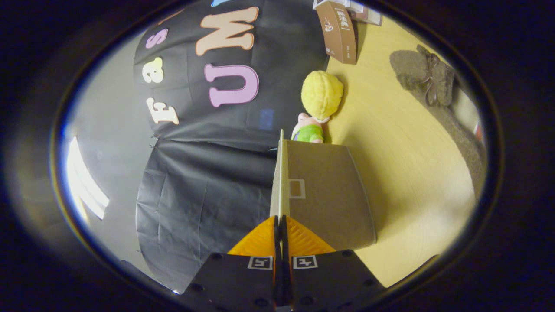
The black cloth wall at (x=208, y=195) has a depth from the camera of 812 millimeters.
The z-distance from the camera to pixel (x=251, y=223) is 736 millimeters.
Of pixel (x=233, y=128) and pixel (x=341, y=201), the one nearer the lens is pixel (x=341, y=201).
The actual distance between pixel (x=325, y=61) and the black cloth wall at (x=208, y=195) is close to 1095 millimeters.
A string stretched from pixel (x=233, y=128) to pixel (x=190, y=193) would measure 598 millimeters.
